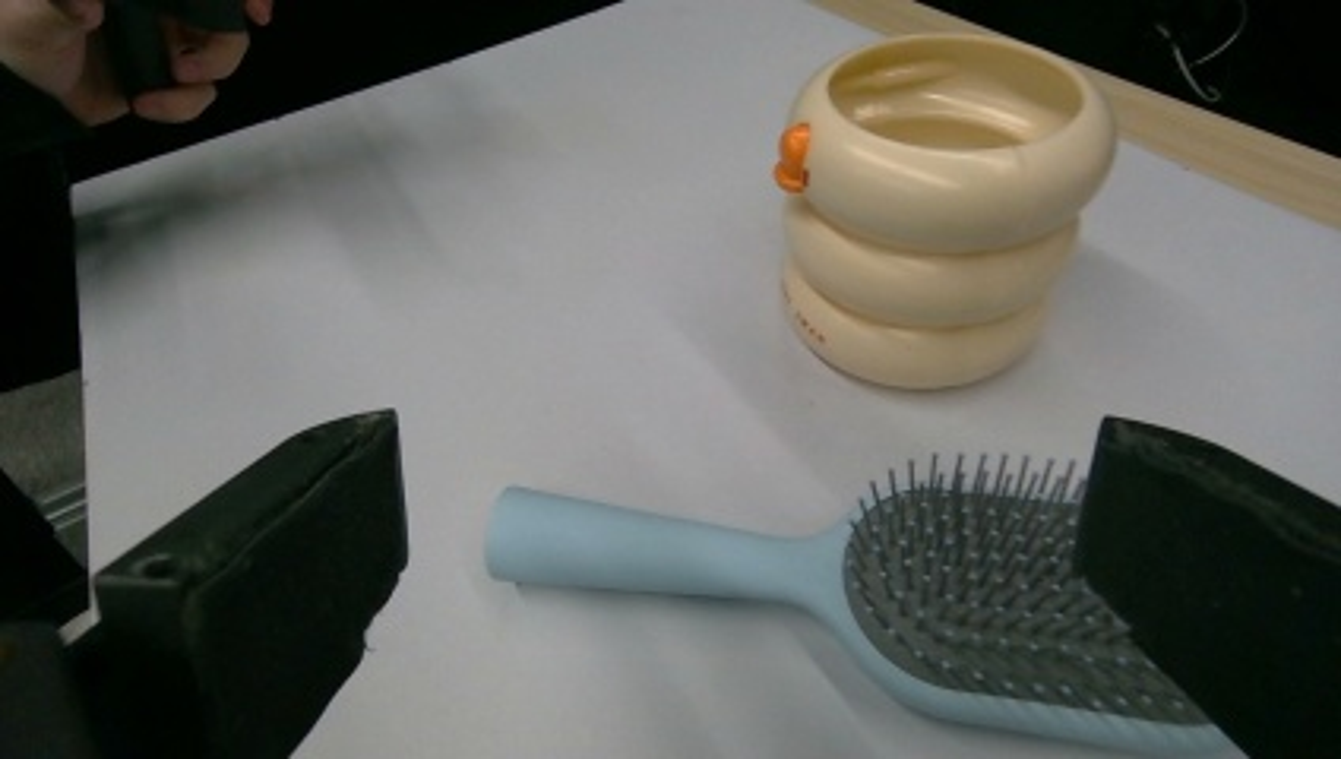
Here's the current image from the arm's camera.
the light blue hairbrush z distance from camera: 7.3 in
